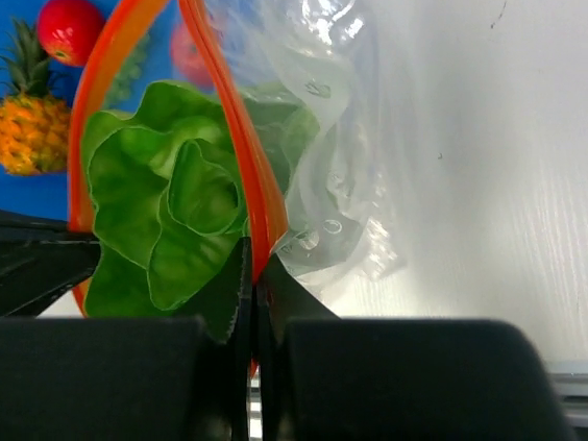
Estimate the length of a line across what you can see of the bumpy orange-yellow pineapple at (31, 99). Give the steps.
Actual size: about 17.7 cm
Edges: (26, 176), (36, 35)
Apparent size = sqrt((36 - 26)^2 + (176 - 35)^2) = 141 px
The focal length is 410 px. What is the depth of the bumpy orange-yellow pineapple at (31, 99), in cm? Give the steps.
Distance = focal length * actual size / apparent size = 410 * 17.7 / 141 = 51.5 cm
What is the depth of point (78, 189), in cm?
18.0
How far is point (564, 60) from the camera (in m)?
0.34
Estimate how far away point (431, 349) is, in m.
0.03
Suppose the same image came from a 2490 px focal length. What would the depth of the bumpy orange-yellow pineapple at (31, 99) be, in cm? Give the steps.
Distance = focal length * actual size / apparent size = 2490 * 17.7 / 141 = 312.6 cm
